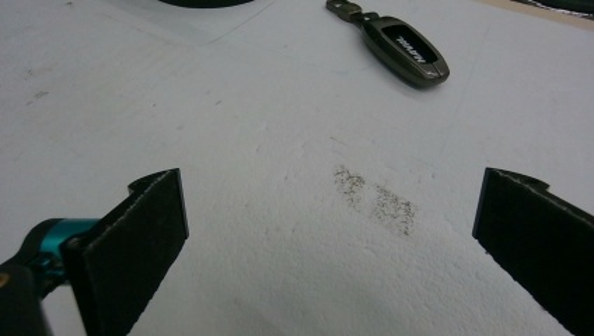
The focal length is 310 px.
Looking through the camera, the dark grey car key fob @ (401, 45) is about 23.5 cm away.
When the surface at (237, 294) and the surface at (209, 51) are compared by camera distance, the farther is the surface at (209, 51).
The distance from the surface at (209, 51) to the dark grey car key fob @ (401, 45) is 15.5 cm.
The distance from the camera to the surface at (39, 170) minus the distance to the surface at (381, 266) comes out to 3.0 cm.
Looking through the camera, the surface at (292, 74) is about 23.6 cm away.
